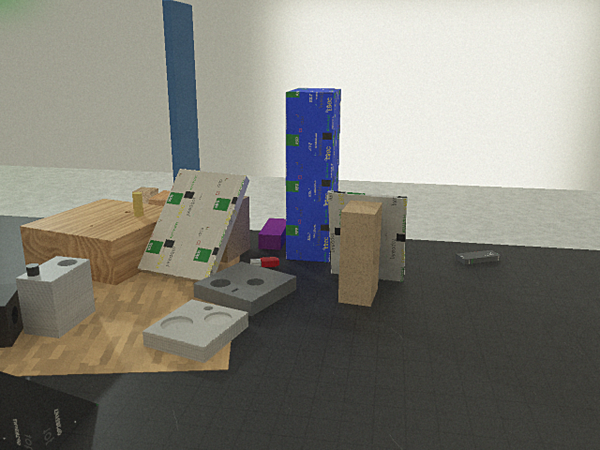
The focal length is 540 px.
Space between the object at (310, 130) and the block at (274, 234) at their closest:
0.6 inches
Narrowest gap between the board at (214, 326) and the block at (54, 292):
3.9 inches
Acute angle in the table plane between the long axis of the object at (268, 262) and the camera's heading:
79 deg
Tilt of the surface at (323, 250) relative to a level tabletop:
90 deg
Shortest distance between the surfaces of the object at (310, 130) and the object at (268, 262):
0.9 inches
